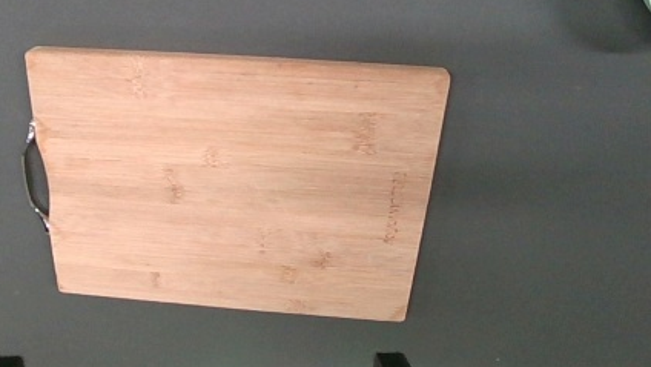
Report the depth value at the wooden cutting board @ 246,183.
[A] 50 cm
[B] 138 cm
[C] 30 cm
[D] 83 cm
Answer: [A] 50 cm
Can you estimate how wide the wooden cutting board @ 246,183 actually is?
[A] 20 cm
[B] 32 cm
Answer: [B] 32 cm
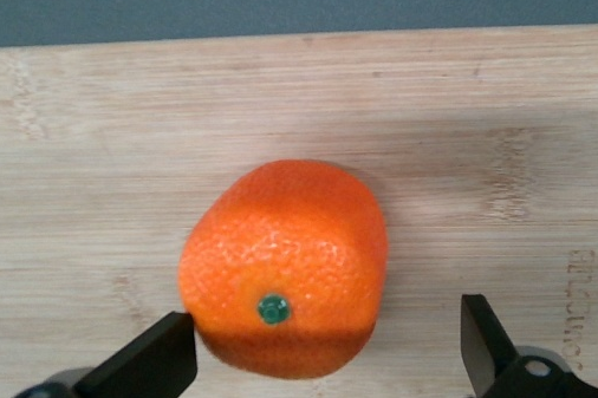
Report the depth value at the orange @ 281,266.
[A] 21 cm
[B] 13 cm
Answer: [B] 13 cm
Can you estimate how wide the orange @ 281,266 actually is?
[A] 3 cm
[B] 6 cm
[C] 2 cm
Answer: [B] 6 cm
